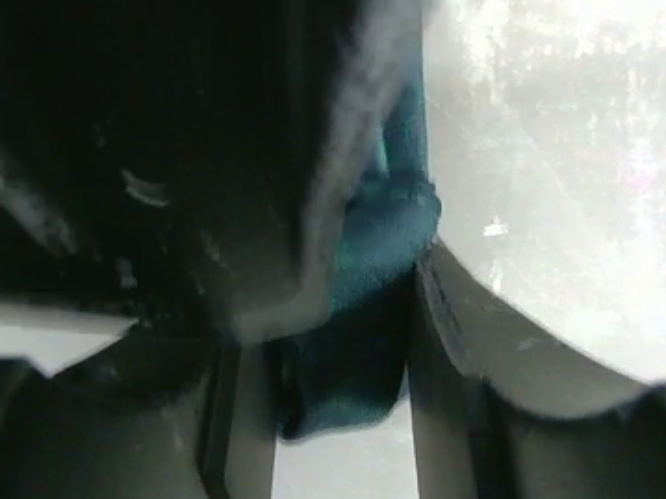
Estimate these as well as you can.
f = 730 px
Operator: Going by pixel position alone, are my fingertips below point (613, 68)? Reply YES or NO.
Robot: YES
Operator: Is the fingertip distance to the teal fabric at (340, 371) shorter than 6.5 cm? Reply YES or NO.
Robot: YES
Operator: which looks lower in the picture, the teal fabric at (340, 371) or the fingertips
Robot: the teal fabric at (340, 371)
